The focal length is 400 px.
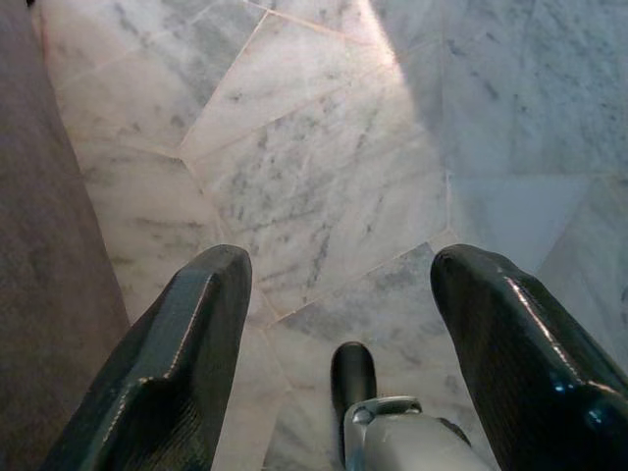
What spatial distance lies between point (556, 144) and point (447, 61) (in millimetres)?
244

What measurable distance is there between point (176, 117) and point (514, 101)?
2.004 ft

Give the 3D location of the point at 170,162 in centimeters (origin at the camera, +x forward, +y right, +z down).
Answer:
(70.5, -26.3, -12.9)

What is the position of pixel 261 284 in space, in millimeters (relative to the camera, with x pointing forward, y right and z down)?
(666, -95, 82)

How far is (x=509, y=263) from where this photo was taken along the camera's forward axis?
8.3 centimetres

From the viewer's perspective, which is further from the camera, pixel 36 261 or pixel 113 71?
pixel 113 71

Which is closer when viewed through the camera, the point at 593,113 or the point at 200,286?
the point at 200,286

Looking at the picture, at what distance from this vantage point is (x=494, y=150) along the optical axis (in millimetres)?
697

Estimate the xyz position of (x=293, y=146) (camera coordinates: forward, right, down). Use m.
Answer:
(0.703, -0.043, -0.155)

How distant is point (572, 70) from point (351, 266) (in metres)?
0.543

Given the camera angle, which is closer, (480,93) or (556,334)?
(556,334)

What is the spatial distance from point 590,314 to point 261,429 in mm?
564

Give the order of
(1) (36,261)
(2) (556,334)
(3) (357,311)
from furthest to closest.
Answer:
1. (3) (357,311)
2. (1) (36,261)
3. (2) (556,334)

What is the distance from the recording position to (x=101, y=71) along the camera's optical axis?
740 millimetres

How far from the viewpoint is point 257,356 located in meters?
0.645

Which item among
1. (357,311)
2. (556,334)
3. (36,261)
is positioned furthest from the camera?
(357,311)

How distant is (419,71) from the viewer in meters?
0.723

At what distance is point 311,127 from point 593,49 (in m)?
0.540

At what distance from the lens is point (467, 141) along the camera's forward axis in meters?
0.700

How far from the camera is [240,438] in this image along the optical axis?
2.044 feet

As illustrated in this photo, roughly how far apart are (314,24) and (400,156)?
30.0cm

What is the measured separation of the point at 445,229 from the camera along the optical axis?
0.676 m

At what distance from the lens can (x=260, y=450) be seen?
0.620 meters
